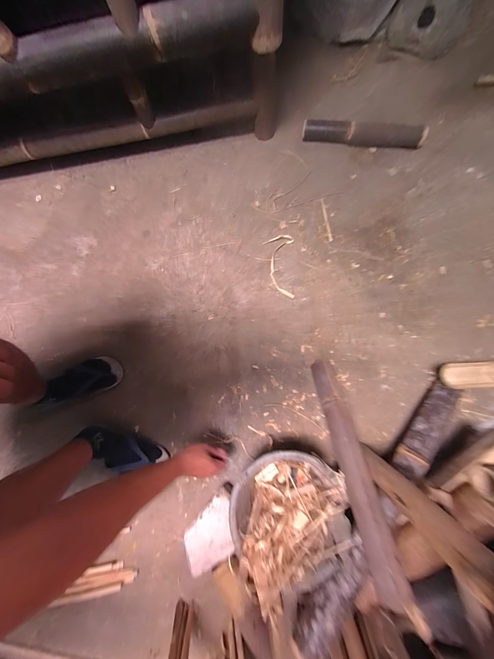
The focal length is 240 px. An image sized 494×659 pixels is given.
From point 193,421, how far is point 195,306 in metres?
0.37

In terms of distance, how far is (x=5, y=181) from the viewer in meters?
0.94

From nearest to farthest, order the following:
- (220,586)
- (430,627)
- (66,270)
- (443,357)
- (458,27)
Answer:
1. (430,627)
2. (220,586)
3. (443,357)
4. (66,270)
5. (458,27)

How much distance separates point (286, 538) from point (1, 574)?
0.49m

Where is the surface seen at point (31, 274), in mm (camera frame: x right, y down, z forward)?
(-793, -202, 884)

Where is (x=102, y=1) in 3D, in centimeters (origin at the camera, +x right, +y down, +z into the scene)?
(-32.0, -72.5, 53.2)

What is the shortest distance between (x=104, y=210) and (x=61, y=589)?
1.05 metres

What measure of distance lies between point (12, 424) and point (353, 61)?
76.42 inches

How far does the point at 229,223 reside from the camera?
903 mm

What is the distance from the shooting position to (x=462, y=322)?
2.428 feet

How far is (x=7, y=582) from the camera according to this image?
24.7 cm

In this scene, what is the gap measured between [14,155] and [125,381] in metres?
0.91

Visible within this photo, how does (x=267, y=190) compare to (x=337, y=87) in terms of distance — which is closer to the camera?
(x=267, y=190)

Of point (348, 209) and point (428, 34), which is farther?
point (428, 34)

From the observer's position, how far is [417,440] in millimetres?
589

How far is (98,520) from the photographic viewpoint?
1.109 ft

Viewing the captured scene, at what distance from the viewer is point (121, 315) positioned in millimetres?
811

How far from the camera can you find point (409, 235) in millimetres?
834

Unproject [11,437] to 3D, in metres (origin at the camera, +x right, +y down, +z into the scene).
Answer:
(-0.773, 0.354, 0.789)

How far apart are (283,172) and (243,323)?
0.62m

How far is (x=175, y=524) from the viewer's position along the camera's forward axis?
682 mm

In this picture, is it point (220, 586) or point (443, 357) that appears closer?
point (220, 586)

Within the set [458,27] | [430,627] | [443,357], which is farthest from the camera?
[458,27]
